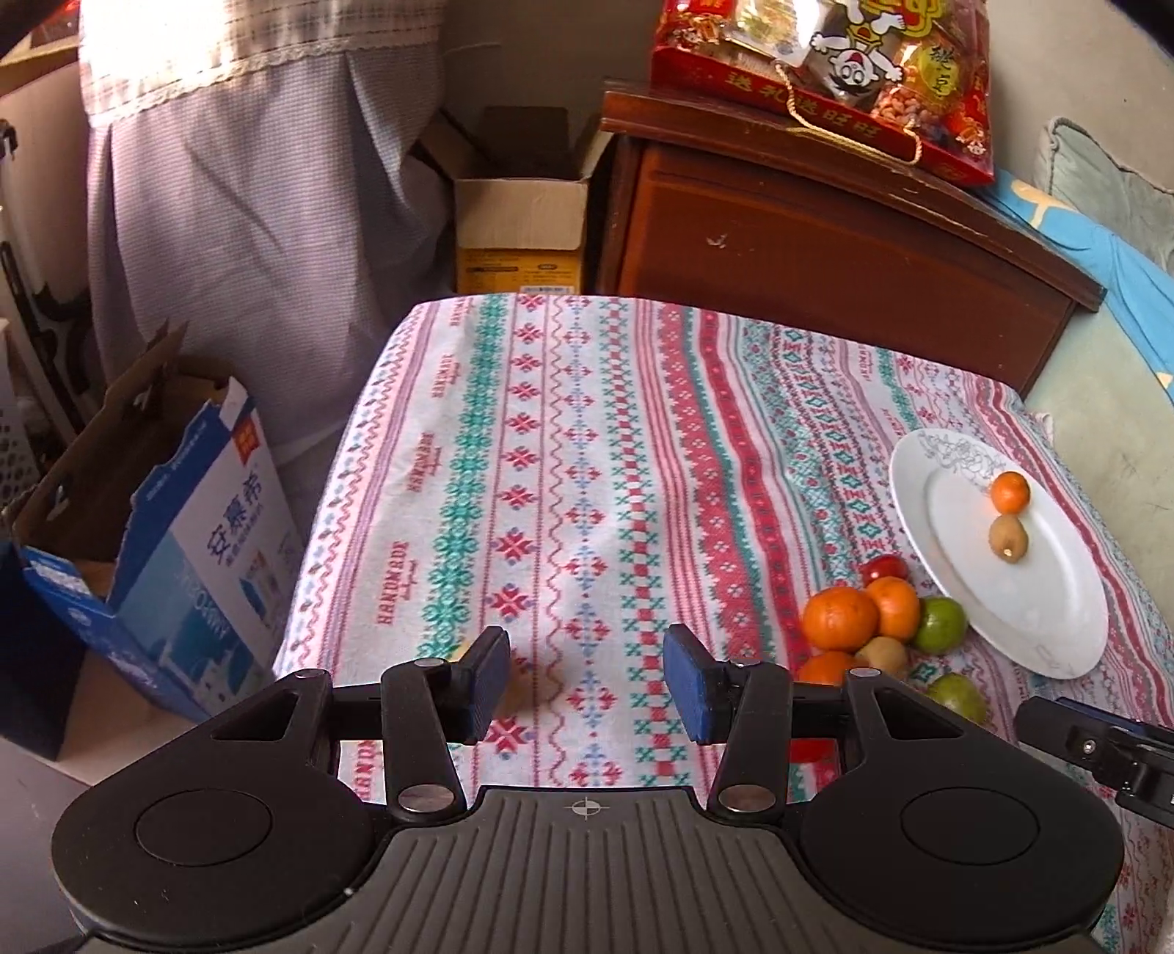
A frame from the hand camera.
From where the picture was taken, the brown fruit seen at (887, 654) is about 20.3 cm away.
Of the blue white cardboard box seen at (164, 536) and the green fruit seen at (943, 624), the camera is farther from the blue white cardboard box.
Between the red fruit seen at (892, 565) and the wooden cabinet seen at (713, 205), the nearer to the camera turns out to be the red fruit.
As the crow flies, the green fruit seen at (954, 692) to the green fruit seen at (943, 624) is 3.6 cm.
